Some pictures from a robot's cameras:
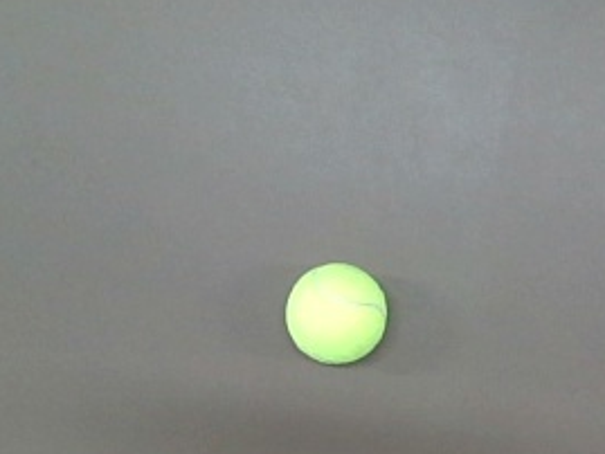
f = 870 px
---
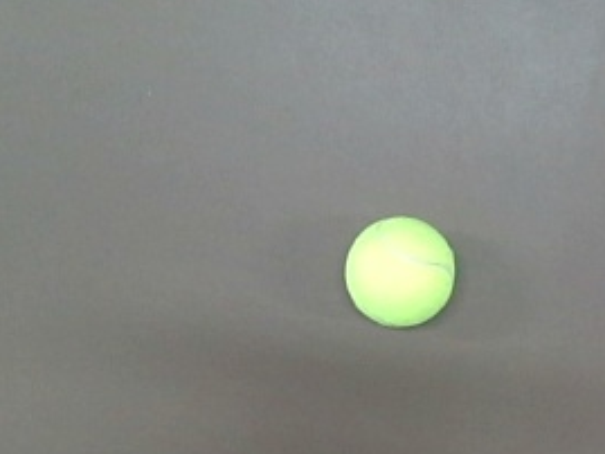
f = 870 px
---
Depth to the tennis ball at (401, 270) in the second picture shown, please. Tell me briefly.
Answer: The tennis ball at (401, 270) in the second picture shown sits about 19.9 in away.
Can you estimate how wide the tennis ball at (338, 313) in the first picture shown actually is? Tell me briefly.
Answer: Close to 2.6 in.
